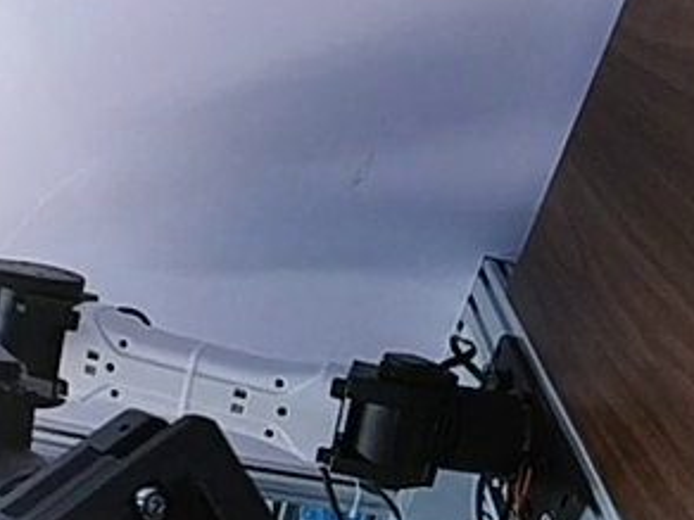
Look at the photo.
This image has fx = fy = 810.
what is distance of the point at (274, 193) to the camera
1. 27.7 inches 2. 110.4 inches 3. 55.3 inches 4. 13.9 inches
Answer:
1.
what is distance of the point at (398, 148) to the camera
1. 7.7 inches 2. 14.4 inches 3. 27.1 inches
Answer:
3.
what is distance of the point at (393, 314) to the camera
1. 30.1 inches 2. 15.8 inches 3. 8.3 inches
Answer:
1.
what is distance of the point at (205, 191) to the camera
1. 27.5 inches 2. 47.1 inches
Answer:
1.
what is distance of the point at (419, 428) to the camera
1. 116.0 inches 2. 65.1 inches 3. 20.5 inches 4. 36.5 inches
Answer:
3.
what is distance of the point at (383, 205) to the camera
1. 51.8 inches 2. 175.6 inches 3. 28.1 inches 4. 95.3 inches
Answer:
3.
